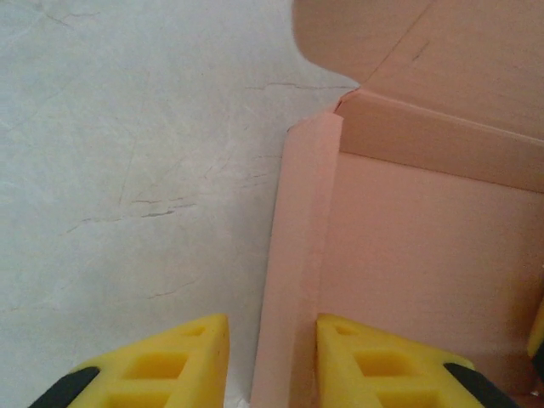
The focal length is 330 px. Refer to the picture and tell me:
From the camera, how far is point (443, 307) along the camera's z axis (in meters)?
0.152

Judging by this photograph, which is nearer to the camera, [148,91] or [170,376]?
[170,376]

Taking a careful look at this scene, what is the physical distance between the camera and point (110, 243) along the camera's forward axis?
10.7 centimetres

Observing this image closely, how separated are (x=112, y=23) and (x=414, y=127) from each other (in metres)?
0.105

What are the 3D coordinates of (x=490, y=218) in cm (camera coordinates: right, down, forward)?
(10.7, 0.6, 15.9)

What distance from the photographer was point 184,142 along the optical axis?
0.113m

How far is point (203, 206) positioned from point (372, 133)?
0.065 m

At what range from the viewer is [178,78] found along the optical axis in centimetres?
11.3

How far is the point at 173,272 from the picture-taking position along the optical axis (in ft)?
0.371

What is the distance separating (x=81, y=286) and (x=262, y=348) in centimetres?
6.2

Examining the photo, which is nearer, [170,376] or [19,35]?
[170,376]

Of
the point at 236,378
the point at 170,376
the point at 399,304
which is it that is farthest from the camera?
the point at 399,304

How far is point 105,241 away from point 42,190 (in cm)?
2.4

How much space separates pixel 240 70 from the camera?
0.119 meters

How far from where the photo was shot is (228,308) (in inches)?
4.69

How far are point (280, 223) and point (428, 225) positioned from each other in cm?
7.8

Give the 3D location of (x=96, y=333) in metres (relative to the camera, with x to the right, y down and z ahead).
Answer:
(-0.055, 0.041, 0.106)

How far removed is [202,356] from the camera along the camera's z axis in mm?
66

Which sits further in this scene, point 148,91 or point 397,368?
point 148,91

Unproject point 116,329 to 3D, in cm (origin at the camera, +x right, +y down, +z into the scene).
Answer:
(-4.9, 4.0, 10.8)

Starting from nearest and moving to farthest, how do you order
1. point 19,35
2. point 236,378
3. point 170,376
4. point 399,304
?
point 170,376
point 19,35
point 236,378
point 399,304

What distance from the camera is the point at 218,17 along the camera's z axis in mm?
116
